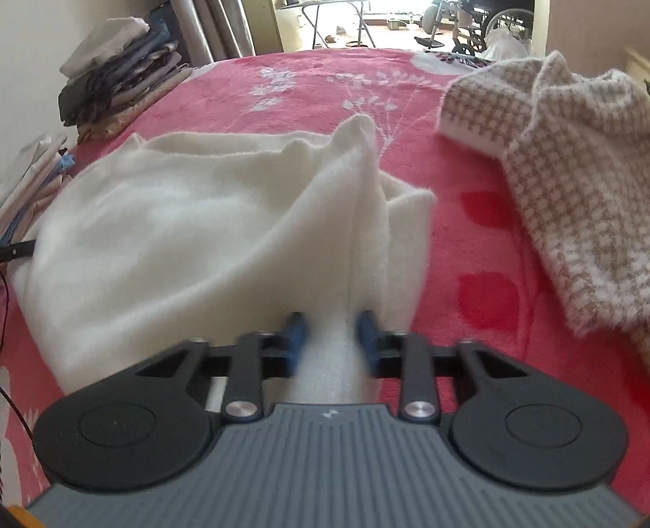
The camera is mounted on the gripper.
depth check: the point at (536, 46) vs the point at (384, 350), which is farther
The point at (536, 46)

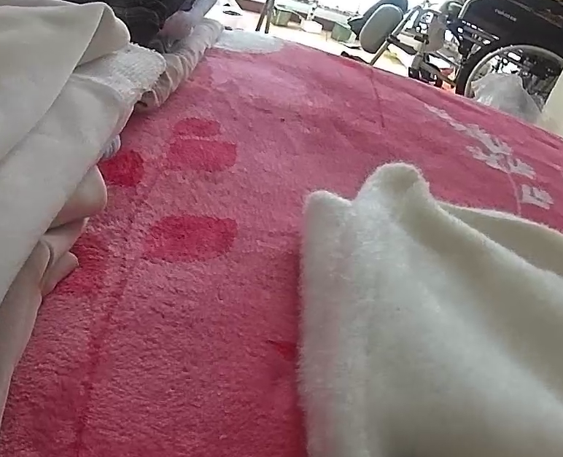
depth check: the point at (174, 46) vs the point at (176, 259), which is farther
The point at (174, 46)

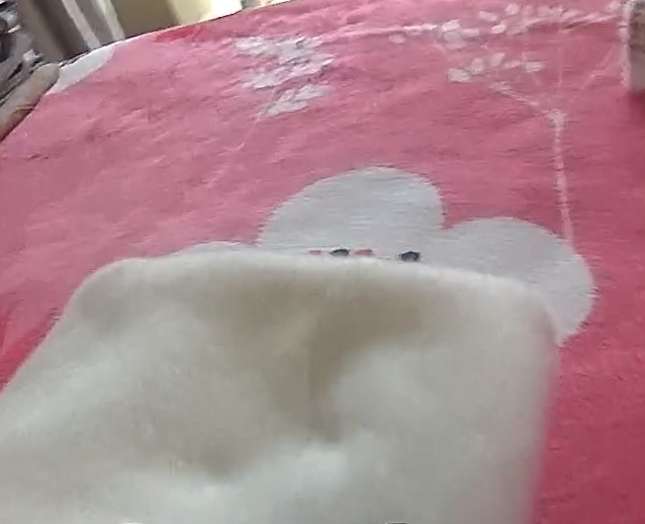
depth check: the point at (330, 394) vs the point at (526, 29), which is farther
The point at (526, 29)

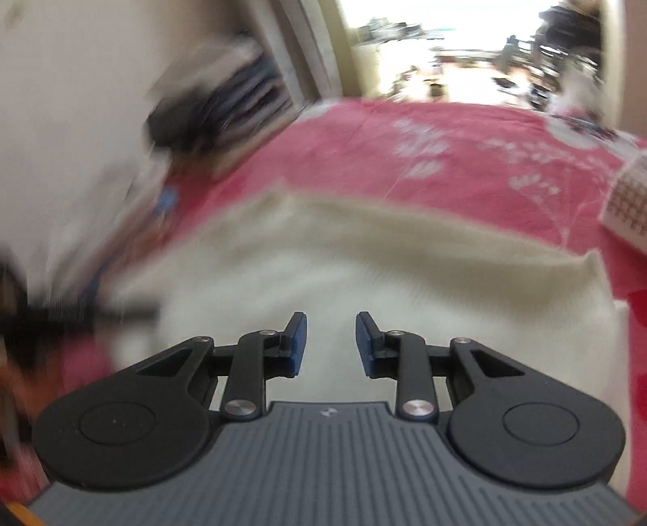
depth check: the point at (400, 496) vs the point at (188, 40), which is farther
The point at (188, 40)

